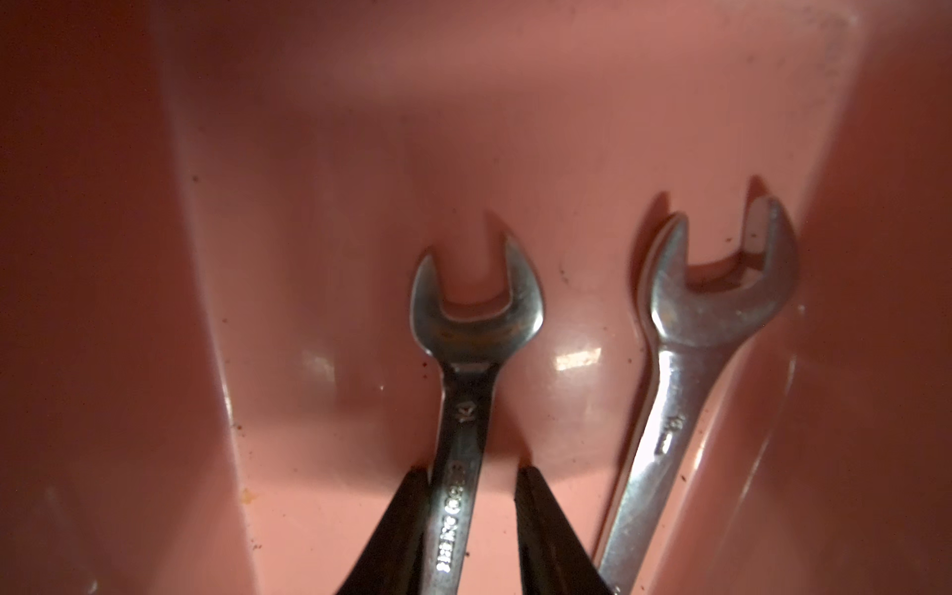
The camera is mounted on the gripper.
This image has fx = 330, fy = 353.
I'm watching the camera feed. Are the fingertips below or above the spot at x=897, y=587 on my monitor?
Above.
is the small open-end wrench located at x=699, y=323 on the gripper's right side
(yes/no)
Yes.
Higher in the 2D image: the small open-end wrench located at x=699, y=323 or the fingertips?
The small open-end wrench located at x=699, y=323.
